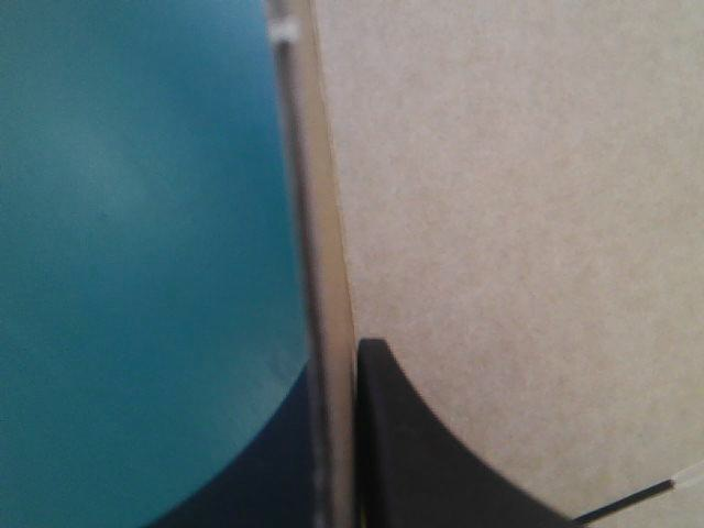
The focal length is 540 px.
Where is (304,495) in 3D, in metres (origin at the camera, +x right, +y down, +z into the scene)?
(-0.005, 0.030, 0.064)

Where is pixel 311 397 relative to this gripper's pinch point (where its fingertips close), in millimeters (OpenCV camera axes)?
(-8, -5, -29)

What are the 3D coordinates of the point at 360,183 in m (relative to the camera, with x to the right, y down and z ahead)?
(0.005, -0.024, 0.237)

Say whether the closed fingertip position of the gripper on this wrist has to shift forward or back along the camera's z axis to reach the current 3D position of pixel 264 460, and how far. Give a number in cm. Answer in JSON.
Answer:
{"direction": "back", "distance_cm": 4.7}

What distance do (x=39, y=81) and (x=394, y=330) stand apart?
204 millimetres

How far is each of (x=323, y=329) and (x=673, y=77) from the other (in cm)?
17.5

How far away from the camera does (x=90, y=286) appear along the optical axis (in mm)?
267

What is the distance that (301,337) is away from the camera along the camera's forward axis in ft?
0.817

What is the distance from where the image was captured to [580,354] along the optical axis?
226 millimetres

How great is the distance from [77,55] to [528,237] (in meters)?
0.220

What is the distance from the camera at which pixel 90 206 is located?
26.3cm

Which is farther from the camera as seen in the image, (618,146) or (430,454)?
(618,146)

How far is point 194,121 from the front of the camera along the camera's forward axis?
0.817 feet

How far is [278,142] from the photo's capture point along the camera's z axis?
0.243m

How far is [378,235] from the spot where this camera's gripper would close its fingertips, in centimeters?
12.3

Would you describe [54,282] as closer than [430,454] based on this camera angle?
No

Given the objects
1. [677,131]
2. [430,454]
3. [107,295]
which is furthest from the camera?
[107,295]

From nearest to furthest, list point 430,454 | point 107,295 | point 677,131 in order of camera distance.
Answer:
point 430,454 → point 677,131 → point 107,295

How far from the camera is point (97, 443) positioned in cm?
27.5

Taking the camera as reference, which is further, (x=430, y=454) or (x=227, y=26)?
(x=227, y=26)

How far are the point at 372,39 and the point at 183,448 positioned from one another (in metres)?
0.210

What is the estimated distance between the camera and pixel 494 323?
23.2 centimetres

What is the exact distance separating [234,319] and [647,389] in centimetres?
17.8

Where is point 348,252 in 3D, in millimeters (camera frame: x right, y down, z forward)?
(0, 7, 241)

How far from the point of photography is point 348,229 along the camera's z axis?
0.786 feet

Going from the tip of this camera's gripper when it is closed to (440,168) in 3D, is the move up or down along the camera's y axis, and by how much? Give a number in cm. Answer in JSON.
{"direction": "up", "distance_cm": 6.0}

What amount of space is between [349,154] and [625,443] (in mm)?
166
